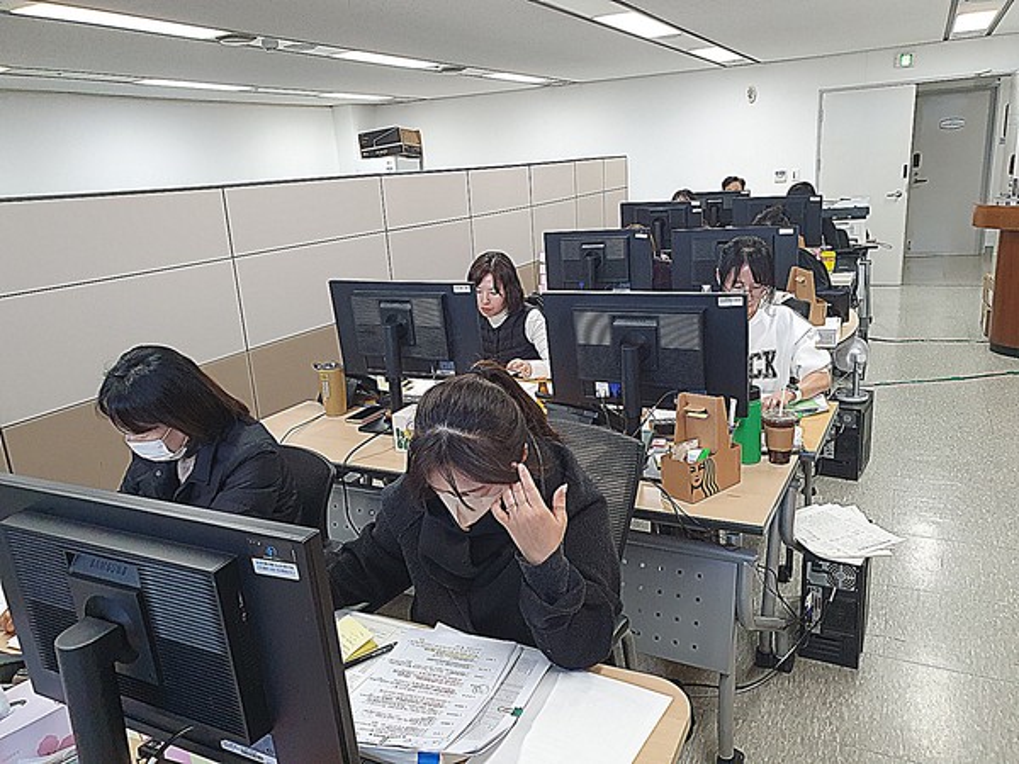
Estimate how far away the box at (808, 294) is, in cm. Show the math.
Edge pixels: (793, 266), (820, 325)
Real span ≈ 30.7 cm
Span in pixels = √((820 − 793)² + (325 − 266)²) = 65 px
Focal length ≈ 760 px
Depth = focal length × real span / span in pixels = 760 × 30.7 / 65 = 359.0 cm
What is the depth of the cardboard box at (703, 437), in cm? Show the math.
Edge pixels: (695, 393), (695, 503)
Real span ≈ 28.7 cm
Span in pixels = 503 − 393 = 110 px
Depth = focal length × real span / span in pixels = 760 × 28.7 / 110 = 198.3 cm
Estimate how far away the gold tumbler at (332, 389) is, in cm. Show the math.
Edge pixels: (327, 361), (339, 416)
Real span ≈ 20.7 cm
Span in pixels = √((339 − 327)² + (416 − 361)²) = 56 px
Depth = focal length × real span / span in pixels = 760 × 20.7 / 56 = 280.9 cm
